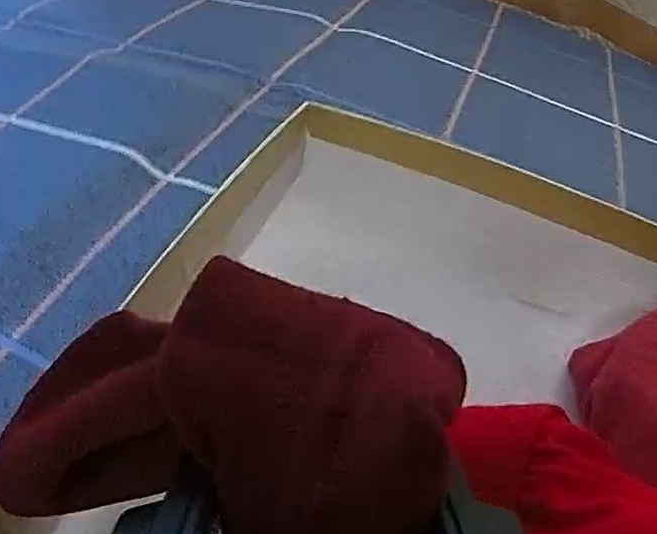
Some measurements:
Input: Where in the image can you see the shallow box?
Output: (268, 189)
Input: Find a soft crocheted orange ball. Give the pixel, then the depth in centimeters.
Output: There isn't a soft crocheted orange ball in this view.
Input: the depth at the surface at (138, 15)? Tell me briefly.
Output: Around 34.2 centimeters.
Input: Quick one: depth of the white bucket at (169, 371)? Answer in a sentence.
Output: I don't see the white bucket anywhere in the frame.
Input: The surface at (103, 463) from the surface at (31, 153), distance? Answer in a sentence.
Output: It's about 17.3 centimeters.
